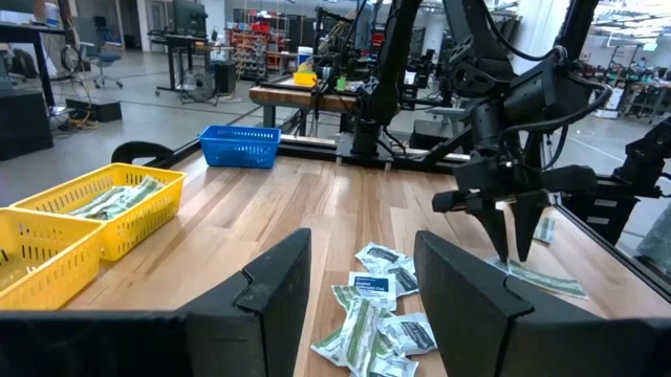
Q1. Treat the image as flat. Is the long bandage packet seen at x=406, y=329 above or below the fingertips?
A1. below

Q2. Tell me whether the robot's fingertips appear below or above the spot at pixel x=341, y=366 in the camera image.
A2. above

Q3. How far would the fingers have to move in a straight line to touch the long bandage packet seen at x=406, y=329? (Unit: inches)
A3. 9.4 in

